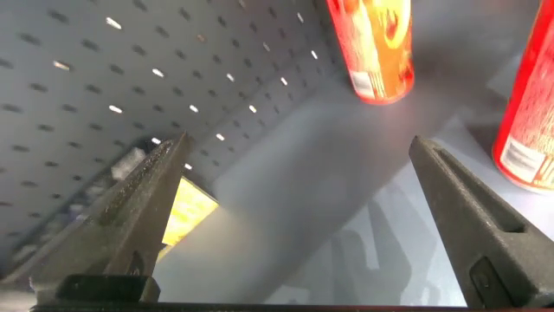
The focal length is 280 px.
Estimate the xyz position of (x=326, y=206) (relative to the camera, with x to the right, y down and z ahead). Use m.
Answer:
(0.047, 0.044, 0.276)

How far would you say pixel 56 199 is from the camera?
26.6cm

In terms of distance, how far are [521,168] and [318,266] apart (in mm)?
174

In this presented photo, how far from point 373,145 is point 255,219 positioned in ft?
0.477

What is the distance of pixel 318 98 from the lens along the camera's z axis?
365 millimetres

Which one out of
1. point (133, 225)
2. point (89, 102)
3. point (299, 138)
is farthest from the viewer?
point (299, 138)

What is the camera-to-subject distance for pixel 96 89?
0.790 feet

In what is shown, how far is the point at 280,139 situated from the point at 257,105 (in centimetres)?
5.1

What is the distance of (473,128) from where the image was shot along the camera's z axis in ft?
0.867

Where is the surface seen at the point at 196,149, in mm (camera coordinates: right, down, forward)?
(-92, -13, 324)

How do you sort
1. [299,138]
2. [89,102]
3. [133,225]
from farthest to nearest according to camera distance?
[299,138] > [89,102] > [133,225]

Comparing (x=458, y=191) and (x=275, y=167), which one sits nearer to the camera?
(x=458, y=191)

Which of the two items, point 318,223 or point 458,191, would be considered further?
point 318,223

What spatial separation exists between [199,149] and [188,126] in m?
0.033

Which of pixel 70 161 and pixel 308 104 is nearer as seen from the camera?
pixel 70 161

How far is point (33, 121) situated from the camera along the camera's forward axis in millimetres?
226

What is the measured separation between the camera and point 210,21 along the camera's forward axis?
262 mm

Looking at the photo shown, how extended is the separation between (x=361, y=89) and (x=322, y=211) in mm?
135

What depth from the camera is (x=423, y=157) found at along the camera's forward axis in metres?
0.113

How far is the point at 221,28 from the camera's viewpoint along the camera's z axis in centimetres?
27.1

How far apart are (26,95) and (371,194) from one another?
0.969ft

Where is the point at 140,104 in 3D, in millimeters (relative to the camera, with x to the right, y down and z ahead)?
(-130, -54, 267)

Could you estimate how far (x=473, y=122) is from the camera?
268 mm
